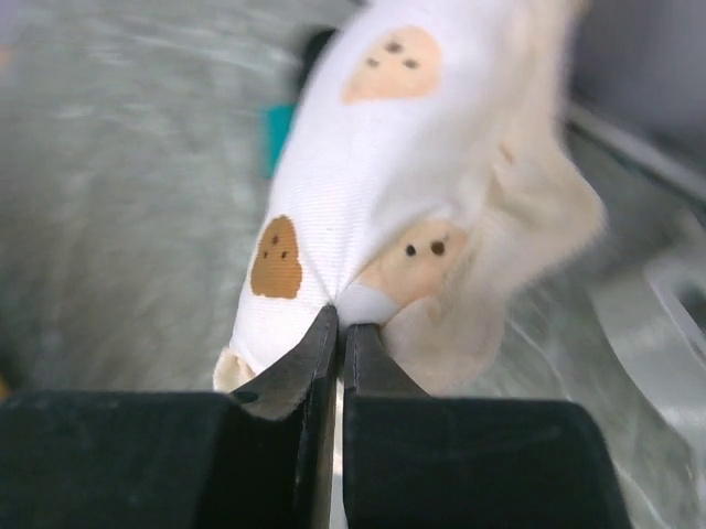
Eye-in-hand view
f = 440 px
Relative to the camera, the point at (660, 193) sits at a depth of 233 mm.
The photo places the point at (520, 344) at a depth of 248 mm.
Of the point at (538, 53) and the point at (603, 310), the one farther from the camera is the point at (603, 310).
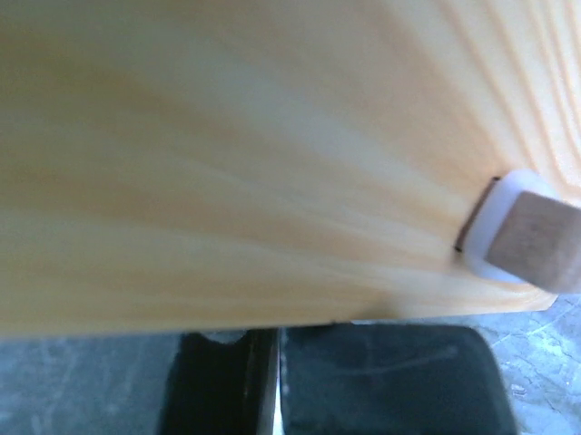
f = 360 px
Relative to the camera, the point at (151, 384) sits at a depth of 31 mm.
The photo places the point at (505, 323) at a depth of 117 mm.
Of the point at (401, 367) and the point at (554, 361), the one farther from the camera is the point at (554, 361).
